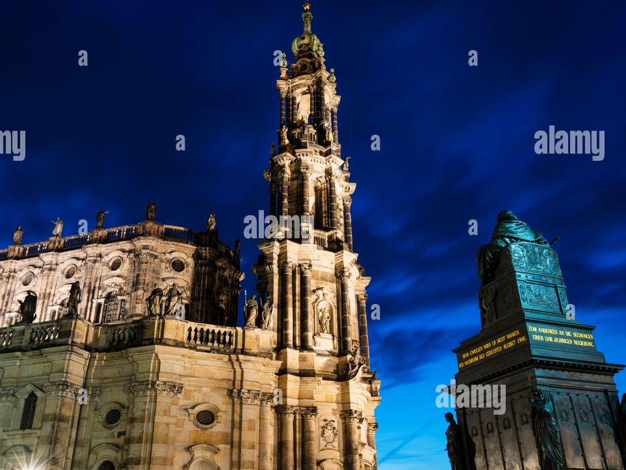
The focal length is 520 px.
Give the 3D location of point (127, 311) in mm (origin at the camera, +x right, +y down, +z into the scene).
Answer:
(-13704, 5637, 37749)

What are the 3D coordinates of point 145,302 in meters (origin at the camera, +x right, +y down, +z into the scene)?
(-12.49, 5.00, 38.11)

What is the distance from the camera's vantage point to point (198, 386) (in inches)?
1027

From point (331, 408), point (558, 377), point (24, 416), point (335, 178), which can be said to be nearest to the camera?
point (558, 377)

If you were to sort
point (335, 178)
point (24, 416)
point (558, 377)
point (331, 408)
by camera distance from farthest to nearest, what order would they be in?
point (335, 178) > point (331, 408) > point (24, 416) > point (558, 377)

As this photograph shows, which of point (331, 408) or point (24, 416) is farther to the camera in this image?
point (331, 408)

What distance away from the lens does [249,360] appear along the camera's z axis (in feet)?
89.4

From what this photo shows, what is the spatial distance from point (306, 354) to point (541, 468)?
71.7 feet

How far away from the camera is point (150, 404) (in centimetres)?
2444

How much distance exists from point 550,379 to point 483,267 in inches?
131

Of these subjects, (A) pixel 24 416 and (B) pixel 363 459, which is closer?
(A) pixel 24 416

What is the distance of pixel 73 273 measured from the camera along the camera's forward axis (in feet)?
134

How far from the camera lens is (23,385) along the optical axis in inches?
998

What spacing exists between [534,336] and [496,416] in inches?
73.1

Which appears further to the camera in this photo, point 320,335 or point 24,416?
point 320,335

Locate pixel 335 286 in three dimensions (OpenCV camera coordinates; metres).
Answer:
(1.48, 3.44, 34.84)

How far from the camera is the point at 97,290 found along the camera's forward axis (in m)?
39.5

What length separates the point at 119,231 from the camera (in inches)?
1667

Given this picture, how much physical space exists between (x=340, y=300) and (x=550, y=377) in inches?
933

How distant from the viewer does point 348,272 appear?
34653 mm

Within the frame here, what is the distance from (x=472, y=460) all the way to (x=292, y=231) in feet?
83.9

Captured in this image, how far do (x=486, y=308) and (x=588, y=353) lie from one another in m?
2.30

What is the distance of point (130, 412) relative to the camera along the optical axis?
966 inches
